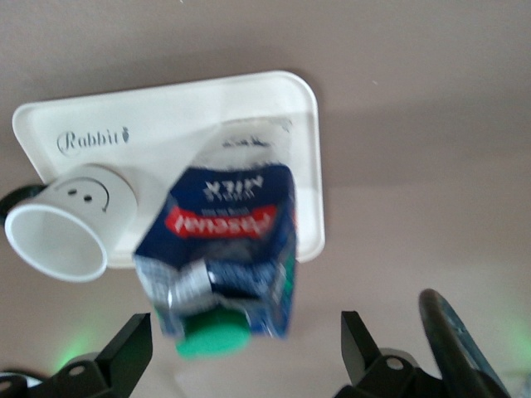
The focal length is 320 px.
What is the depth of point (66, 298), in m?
0.494
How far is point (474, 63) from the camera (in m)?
0.262
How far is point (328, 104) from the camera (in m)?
0.291
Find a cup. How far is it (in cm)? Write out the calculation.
Location: (65, 231)
Edges: (40, 270), (97, 166)
Size in pixels = √((97 − 40)² + (270 − 166)²) = 119 px
Real size ≈ 11.6 cm
Distance = focal length × real size ÷ size in pixels = 320 × 11.6 ÷ 119 = 31.2 cm
